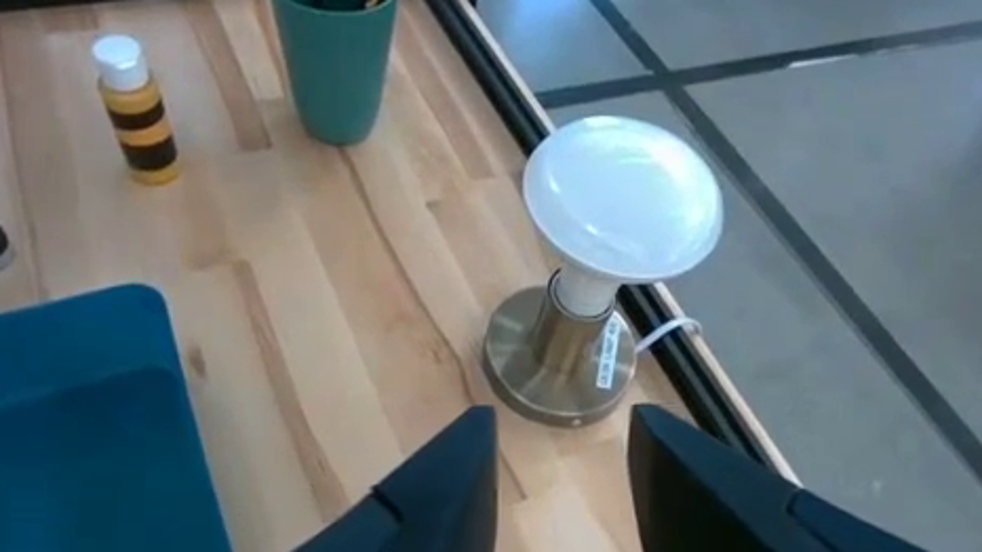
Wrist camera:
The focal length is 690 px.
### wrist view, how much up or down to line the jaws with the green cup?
Up by 7.5 centimeters.

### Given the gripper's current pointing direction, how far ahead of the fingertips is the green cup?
Approximately 37.5 centimeters.

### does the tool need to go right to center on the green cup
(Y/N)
N.

